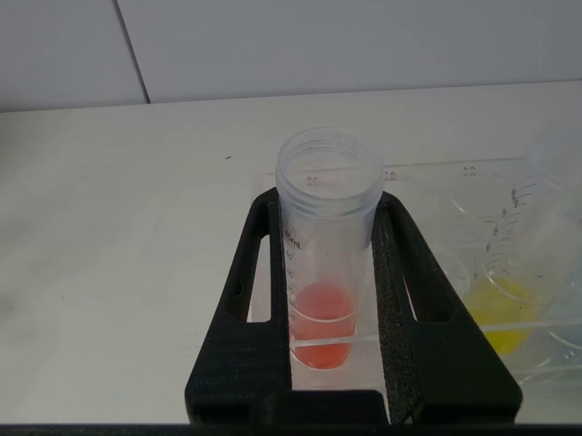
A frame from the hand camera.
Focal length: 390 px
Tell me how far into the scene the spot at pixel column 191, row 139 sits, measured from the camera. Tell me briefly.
Along the camera's viewing axis, the spot at pixel column 191, row 139 is 12.4 inches out.

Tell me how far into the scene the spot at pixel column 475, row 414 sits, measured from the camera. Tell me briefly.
Along the camera's viewing axis, the spot at pixel column 475, row 414 is 2.5 inches out.

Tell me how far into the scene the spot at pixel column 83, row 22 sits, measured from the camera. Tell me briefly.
Along the camera's viewing axis, the spot at pixel column 83, row 22 is 11.5 inches out.

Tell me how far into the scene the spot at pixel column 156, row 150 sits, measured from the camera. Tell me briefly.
Along the camera's viewing axis, the spot at pixel column 156, row 150 is 12.1 inches out.

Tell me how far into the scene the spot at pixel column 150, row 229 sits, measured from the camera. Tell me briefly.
Along the camera's viewing axis, the spot at pixel column 150, row 229 is 10.1 inches out.

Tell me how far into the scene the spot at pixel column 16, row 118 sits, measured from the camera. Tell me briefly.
Along the camera's viewing axis, the spot at pixel column 16, row 118 is 13.3 inches out.

